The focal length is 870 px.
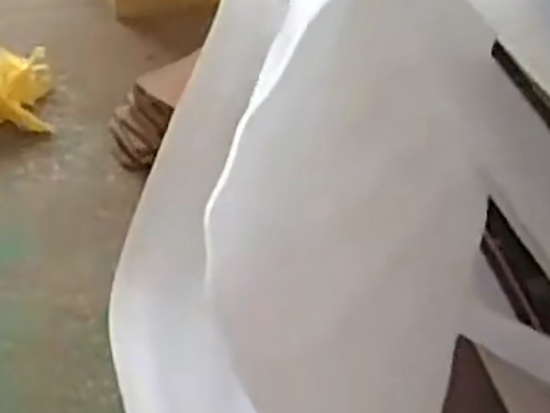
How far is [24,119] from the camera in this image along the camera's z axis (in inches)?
47.08

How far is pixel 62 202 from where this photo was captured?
113.5cm

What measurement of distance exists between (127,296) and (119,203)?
0.272m

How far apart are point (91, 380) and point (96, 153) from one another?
380 millimetres

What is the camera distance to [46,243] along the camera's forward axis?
1102 millimetres

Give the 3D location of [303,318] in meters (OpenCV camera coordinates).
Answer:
(0.017, 0.074, 0.594)

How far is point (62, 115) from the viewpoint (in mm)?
1266

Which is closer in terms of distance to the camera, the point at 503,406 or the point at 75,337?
the point at 503,406

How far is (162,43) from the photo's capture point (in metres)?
1.365

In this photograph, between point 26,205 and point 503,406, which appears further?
point 26,205

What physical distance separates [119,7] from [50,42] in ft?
0.510

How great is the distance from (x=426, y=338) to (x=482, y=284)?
0.347 m

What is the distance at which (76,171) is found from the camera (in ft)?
3.828

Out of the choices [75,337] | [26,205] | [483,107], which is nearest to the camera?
[483,107]

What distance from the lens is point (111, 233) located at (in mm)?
1121

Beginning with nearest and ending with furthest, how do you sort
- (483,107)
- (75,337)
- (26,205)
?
(483,107) → (75,337) → (26,205)

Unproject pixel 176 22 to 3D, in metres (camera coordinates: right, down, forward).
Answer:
(-0.154, -0.289, 1.341)

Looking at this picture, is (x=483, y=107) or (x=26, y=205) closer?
(x=483, y=107)

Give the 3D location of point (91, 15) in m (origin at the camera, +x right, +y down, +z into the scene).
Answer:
(-0.318, -0.332, 1.467)

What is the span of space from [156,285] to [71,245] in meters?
0.250

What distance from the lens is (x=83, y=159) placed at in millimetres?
1203

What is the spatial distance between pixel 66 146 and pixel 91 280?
260 mm

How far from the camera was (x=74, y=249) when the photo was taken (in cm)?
110.5
